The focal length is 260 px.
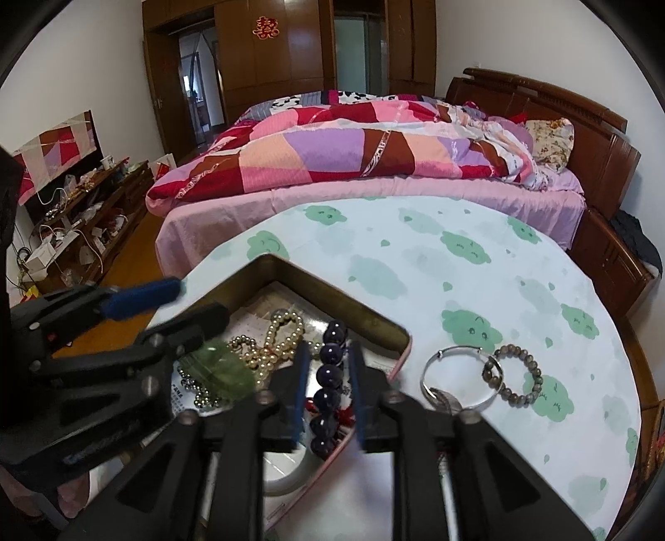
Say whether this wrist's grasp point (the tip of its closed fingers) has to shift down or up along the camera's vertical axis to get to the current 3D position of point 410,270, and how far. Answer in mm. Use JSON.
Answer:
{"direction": "up", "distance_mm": 51}

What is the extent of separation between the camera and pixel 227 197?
28.14 inches

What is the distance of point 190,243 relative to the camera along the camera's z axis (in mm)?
743

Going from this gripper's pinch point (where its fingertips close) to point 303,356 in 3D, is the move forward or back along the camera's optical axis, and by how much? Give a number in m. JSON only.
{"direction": "back", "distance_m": 0.024}

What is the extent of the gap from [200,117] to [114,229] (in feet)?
10.172

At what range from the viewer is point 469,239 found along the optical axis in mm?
288

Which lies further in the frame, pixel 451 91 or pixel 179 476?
pixel 451 91

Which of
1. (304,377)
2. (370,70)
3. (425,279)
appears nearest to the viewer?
(304,377)

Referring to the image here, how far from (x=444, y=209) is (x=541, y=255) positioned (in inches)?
6.46

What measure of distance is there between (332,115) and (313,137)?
26.4cm

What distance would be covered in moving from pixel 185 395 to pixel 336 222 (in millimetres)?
262

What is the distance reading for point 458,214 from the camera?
326 millimetres

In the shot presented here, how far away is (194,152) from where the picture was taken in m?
3.058

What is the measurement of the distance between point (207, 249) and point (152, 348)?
30.10 inches

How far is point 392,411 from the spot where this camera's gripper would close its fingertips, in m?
0.061

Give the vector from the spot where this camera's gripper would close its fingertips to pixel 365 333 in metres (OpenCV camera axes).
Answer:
(0.032, 0.003, 0.073)

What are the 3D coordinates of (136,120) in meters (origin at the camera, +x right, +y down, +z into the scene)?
(-2.054, -1.787, 1.758)

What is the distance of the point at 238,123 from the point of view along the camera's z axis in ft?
4.131

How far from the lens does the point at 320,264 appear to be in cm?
27.5

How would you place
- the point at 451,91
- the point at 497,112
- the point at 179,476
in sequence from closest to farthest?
the point at 179,476 → the point at 497,112 → the point at 451,91

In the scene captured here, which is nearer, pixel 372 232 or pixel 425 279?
pixel 425 279

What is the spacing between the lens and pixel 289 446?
66 mm

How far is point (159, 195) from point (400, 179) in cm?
81.7

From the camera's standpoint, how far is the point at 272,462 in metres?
0.139

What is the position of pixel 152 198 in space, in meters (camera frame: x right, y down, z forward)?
(-0.601, -0.299, 0.703)

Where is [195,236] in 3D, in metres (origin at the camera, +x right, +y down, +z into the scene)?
(-0.416, -0.151, 0.732)

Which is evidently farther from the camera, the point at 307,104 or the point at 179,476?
the point at 307,104
